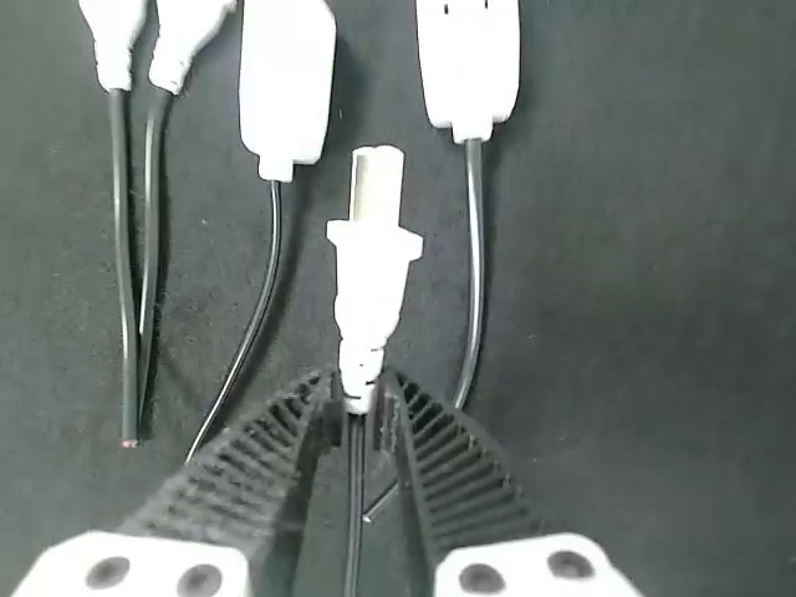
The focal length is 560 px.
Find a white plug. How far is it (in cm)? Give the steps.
Position in the image: (468, 37)
Edge pixels: (422, 71), (519, 71)
Span in the image = 519 − 422 = 97 px
Real span ≈ 2.9 cm
Distance = focal length × real span / span in the image = 560 × 2.9 / 97 = 16.7 cm
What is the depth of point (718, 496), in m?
0.182
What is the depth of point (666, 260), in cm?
17.9
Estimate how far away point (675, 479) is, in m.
0.183
